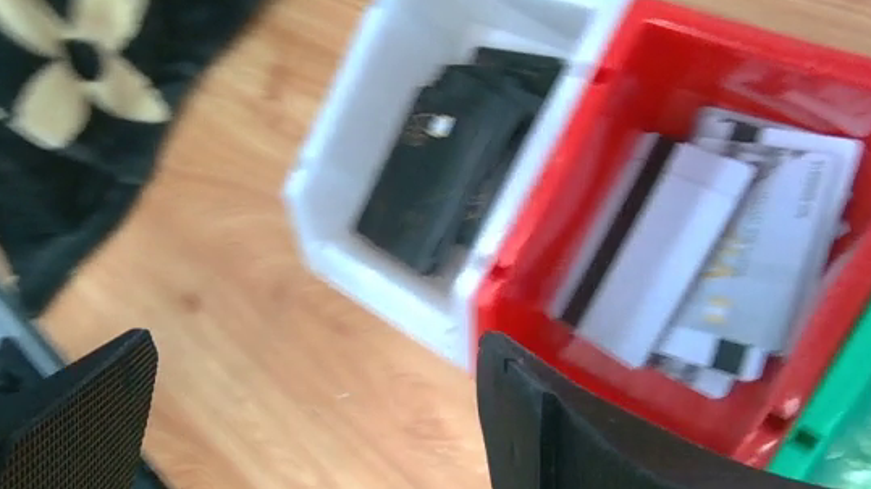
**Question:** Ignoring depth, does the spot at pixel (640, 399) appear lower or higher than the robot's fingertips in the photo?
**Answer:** lower

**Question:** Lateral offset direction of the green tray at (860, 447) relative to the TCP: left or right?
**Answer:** right

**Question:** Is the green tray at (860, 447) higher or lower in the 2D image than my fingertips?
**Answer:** lower

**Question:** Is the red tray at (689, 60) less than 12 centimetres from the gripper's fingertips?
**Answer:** nope

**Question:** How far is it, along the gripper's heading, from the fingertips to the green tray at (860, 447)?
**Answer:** approx. 4.1 centimetres

